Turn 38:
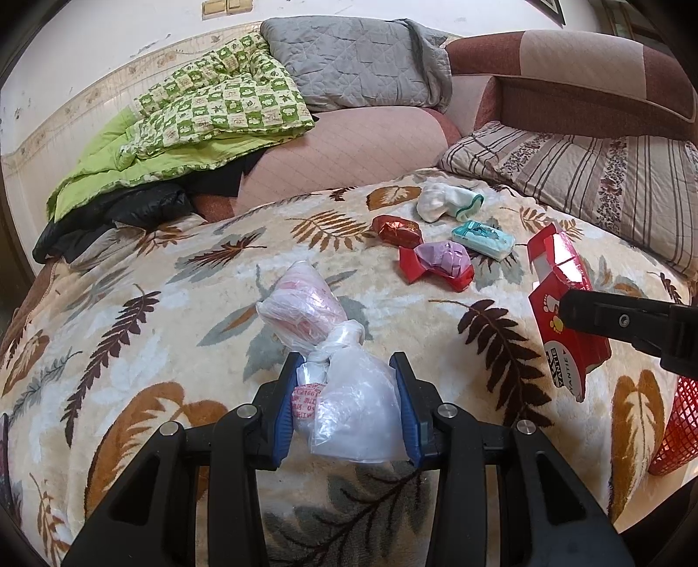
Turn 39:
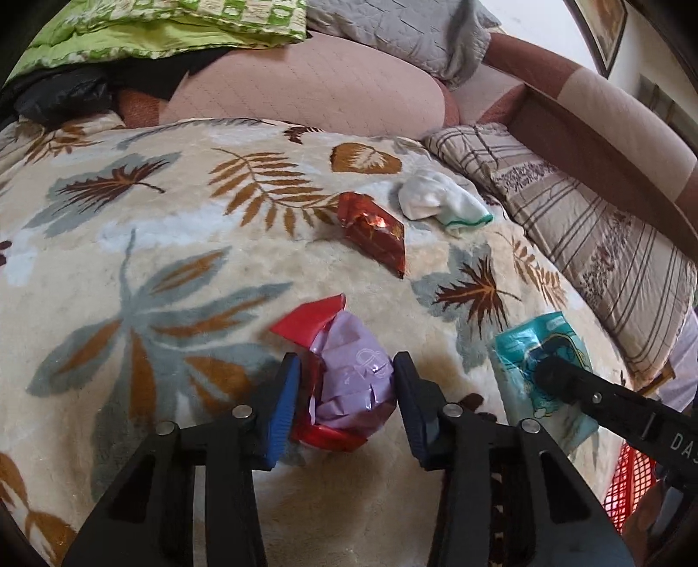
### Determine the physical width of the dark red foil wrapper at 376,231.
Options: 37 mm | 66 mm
37 mm

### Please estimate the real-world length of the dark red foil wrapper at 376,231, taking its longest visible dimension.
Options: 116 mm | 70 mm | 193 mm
70 mm

